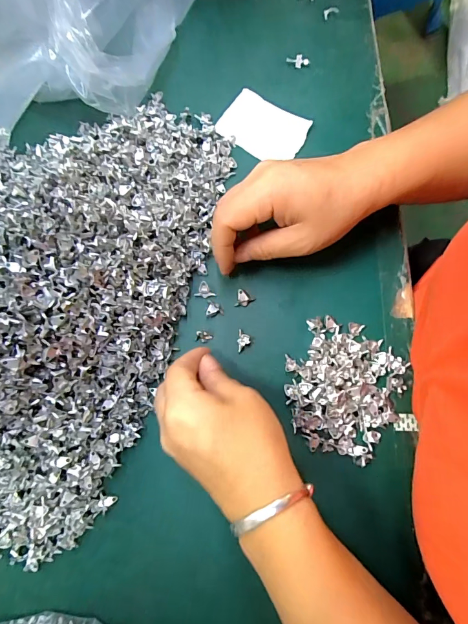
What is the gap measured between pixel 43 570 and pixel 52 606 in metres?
0.025

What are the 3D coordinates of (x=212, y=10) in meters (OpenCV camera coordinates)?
(-0.021, -0.291, 0.359)

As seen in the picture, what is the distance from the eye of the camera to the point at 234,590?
0.255 m

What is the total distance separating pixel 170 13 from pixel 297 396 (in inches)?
14.86

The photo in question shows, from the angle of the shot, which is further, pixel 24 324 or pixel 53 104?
pixel 53 104

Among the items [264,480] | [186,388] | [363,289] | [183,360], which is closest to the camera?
[264,480]

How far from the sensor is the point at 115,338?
26.4 centimetres

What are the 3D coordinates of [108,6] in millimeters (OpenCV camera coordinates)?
(-111, -271, 329)

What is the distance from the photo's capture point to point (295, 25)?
36.0 centimetres

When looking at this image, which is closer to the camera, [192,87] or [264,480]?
[264,480]

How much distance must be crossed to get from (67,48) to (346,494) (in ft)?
1.320

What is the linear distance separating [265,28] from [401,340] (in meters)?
0.323

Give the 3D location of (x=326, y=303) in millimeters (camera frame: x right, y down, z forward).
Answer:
(77, -7, 299)

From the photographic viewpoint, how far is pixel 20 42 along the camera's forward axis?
349 millimetres

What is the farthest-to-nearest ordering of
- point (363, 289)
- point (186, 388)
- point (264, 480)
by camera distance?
point (363, 289)
point (186, 388)
point (264, 480)

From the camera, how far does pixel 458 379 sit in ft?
0.602

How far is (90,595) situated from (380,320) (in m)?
0.301

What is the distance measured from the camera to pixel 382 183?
9.49 inches

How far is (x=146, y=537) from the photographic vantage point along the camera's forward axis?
0.262m

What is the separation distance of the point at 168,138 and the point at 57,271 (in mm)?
157

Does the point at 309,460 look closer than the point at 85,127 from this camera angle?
Yes

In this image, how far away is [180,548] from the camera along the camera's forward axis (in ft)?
0.856

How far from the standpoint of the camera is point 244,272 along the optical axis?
1.007ft
